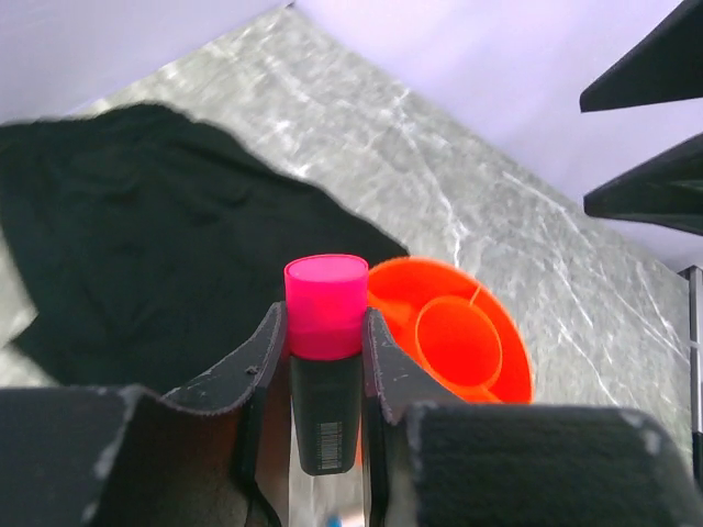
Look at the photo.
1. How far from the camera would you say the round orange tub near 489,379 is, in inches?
Roughly 10.5 in from the viewpoint.
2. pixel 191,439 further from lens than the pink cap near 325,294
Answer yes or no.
No.
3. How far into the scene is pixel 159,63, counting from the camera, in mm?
Looks like 463 mm.
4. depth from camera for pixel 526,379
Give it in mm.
Pixel 526,379 sits about 311 mm away.
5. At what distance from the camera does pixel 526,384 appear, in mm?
309 mm, roughly.
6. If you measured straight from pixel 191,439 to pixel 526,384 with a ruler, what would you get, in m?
Close to 0.306 m.
